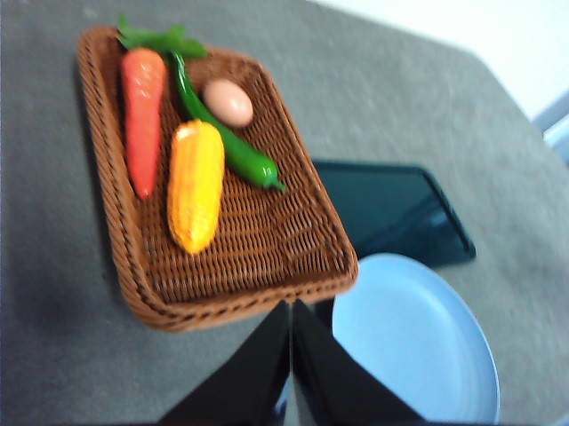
Would a small pan to the right move the carrot near [142, 115] closer to the edge of the picture?
[A] no
[B] yes
[B]
In the camera's image, would moving the green chili pepper near [232, 147] straight to the left head it toward the carrot near [142, 115]?
[A] yes
[B] no
[A]
